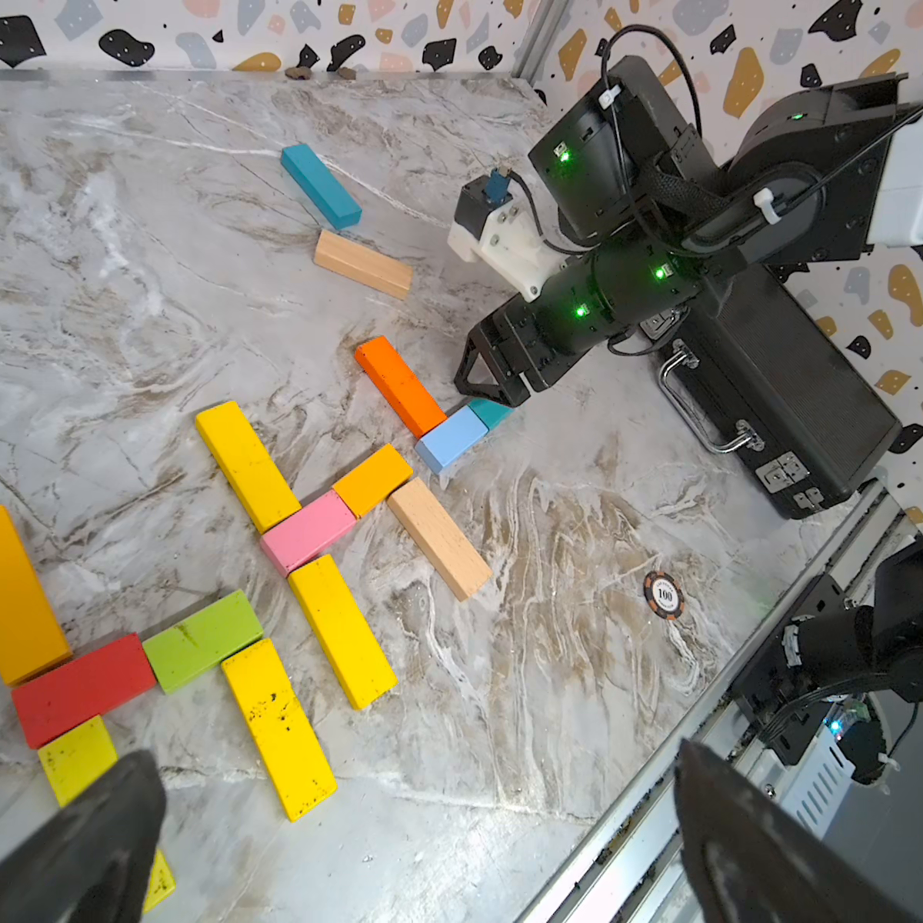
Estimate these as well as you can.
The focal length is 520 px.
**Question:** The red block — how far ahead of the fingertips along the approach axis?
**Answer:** Approximately 0.132 meters

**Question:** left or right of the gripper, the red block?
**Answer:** Left

